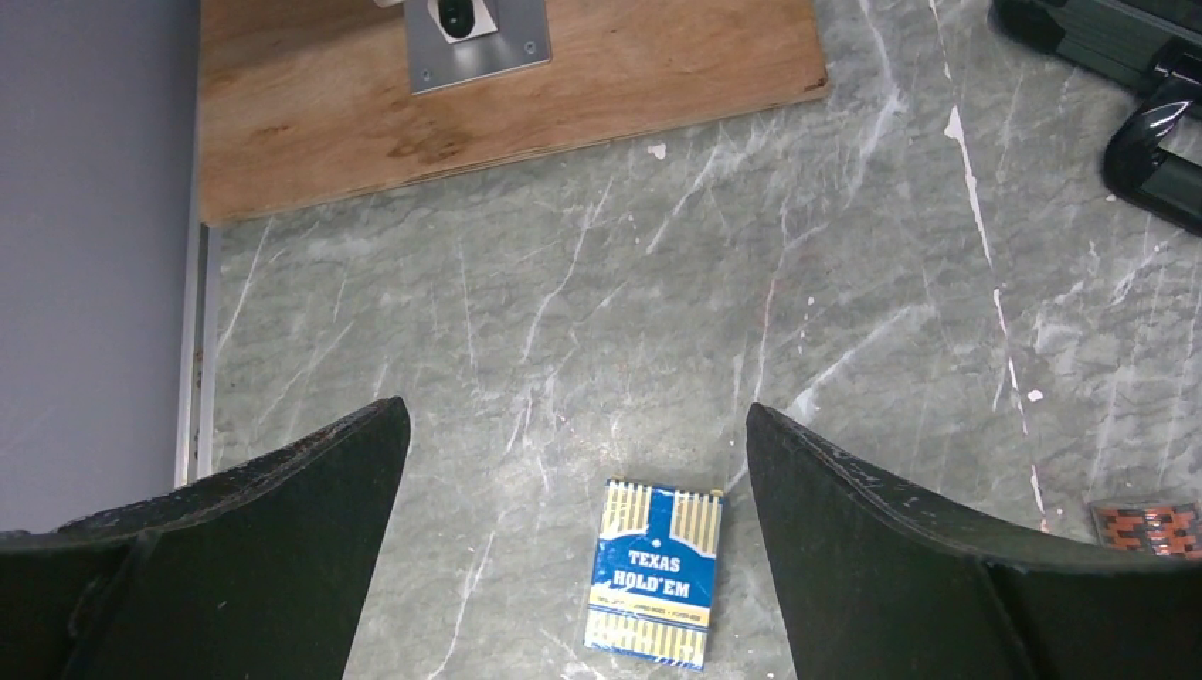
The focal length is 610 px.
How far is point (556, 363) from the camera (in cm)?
38.2
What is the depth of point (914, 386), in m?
0.34
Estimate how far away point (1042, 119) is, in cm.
35.5
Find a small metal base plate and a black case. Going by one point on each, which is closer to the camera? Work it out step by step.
Small metal base plate: pixel (515, 48), depth ≈ 41.1 cm
Black case: pixel (1133, 38), depth ≈ 31.8 cm
Compare the depths: 31.8 < 41.1
Closer: black case
